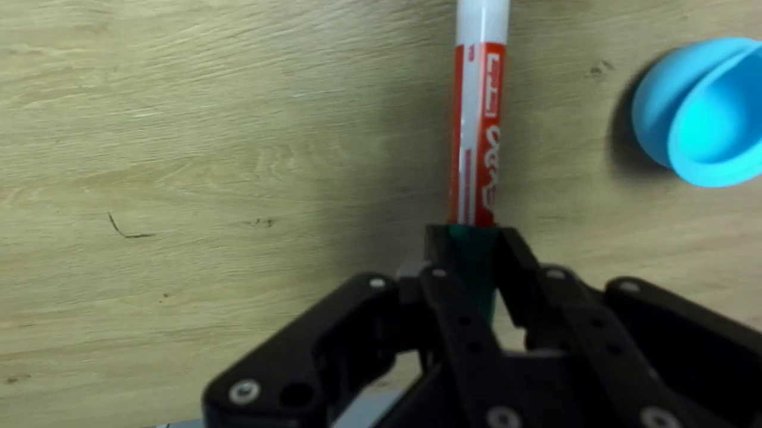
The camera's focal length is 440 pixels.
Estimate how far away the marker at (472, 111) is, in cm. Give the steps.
Real size ≈ 1.6 cm
Edges: (454, 111), (500, 113)
Size in the image = √((500 - 454)² + (113 - 111)²) = 46 px
Depth = focal length × real size / size in the image = 440 × 1.6 / 46 = 15.3 cm
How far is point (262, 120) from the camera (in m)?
0.343
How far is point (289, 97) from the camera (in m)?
0.337
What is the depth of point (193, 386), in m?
0.482
